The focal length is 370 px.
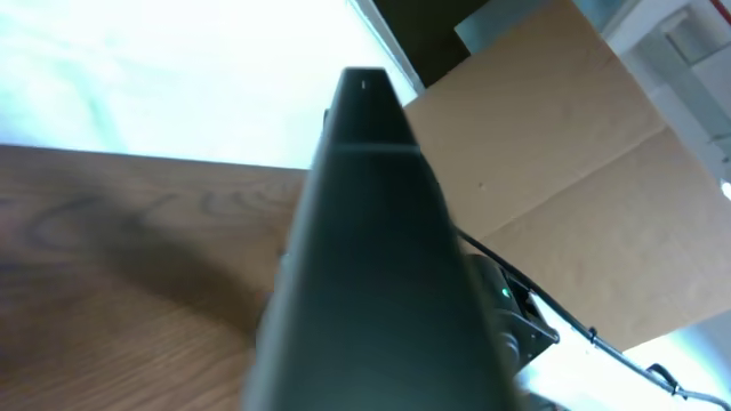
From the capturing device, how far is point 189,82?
453 millimetres

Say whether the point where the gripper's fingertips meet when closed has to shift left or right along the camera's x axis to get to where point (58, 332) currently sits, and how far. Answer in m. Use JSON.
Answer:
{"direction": "left", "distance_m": 0.269}

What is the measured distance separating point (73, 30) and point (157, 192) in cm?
24.5

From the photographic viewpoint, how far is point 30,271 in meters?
0.328

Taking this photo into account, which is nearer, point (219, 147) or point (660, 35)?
point (219, 147)

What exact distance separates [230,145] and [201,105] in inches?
6.26

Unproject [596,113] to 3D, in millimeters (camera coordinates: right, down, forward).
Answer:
(528, -214, 853)

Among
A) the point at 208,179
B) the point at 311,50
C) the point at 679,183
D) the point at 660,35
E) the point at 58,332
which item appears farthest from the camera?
the point at 660,35

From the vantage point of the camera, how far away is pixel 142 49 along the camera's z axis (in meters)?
0.370

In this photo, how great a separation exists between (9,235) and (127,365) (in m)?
0.158

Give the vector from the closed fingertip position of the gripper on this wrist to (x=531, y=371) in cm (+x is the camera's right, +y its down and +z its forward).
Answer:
(11.1, 7.8, 15.4)

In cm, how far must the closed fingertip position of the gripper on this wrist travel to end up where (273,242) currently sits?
62.6

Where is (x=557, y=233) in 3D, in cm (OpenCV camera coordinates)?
(46.3, 6.7, 90.6)

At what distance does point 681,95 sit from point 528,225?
9.405 feet

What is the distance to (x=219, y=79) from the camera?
1.576 ft

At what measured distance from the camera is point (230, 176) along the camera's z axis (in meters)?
0.700

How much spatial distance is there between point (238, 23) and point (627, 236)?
91.3 centimetres

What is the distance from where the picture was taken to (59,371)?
0.999 feet

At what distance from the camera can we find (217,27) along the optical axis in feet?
1.321

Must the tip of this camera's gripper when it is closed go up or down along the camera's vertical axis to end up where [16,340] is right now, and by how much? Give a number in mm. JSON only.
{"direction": "down", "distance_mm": 73}

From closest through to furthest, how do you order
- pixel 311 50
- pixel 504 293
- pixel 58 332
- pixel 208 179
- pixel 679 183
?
pixel 504 293 → pixel 58 332 → pixel 311 50 → pixel 208 179 → pixel 679 183

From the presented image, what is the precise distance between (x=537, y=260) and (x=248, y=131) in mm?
741

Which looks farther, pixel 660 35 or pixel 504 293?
pixel 660 35

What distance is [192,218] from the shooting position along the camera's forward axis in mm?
545

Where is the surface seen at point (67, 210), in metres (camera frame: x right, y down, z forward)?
(-0.319, 0.005, 0.389)

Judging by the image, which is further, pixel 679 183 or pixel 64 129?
pixel 679 183

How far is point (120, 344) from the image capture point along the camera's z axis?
0.356m
